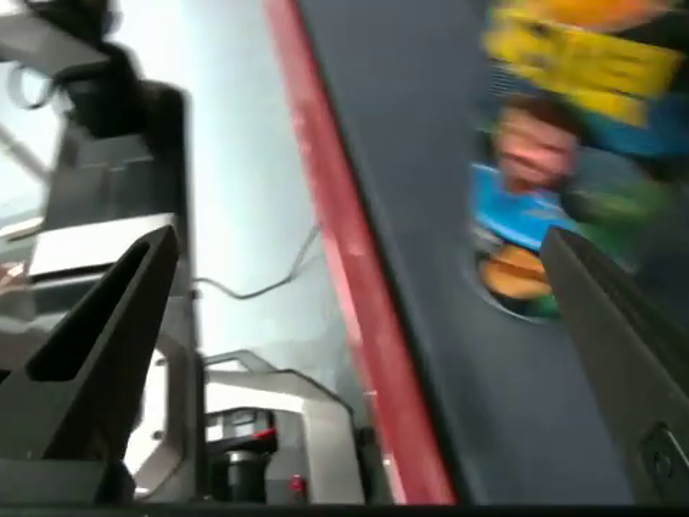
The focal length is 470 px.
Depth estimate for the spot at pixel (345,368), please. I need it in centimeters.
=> 117.3 cm from the camera.
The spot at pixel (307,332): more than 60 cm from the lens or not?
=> yep
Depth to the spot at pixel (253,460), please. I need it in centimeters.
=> The depth is 94.4 cm.
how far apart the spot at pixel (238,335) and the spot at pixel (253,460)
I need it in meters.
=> Around 0.406 m, point to point.
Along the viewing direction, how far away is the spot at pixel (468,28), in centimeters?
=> It's about 35.3 cm away.
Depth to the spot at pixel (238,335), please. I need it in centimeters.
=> Approximately 128.1 cm.
